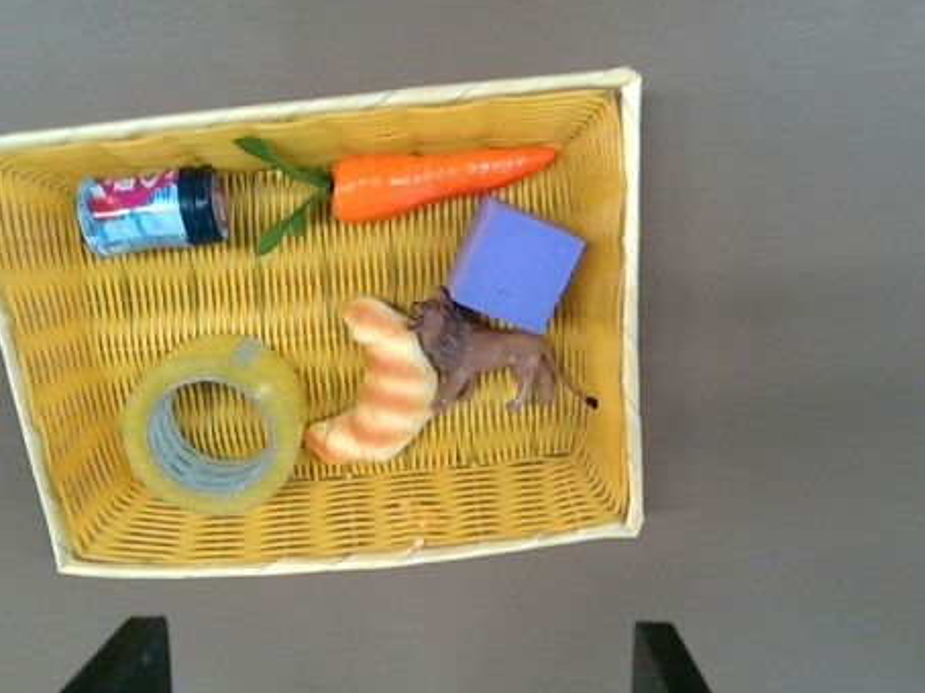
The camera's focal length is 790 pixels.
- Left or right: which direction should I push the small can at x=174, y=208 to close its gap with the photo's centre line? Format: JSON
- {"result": "right"}
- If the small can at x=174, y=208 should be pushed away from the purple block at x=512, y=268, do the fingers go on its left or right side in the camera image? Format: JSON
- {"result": "right"}
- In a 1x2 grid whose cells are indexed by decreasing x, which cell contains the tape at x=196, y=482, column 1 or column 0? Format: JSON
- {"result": "column 1"}
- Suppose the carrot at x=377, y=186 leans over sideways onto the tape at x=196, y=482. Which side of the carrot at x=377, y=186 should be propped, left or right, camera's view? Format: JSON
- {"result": "left"}
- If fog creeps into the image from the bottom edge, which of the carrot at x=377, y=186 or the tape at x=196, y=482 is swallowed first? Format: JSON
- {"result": "the tape"}
